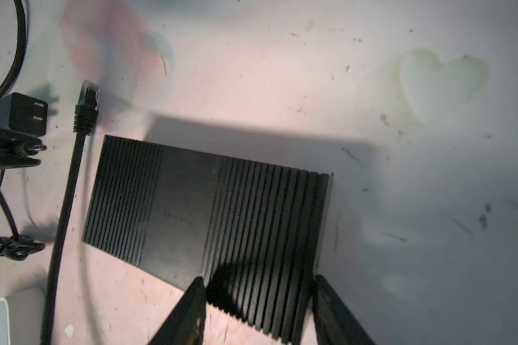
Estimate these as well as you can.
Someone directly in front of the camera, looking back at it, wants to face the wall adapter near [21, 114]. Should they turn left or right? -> right
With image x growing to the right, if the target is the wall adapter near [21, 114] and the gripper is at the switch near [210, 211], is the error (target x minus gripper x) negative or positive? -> negative
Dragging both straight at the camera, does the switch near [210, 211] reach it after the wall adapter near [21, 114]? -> no
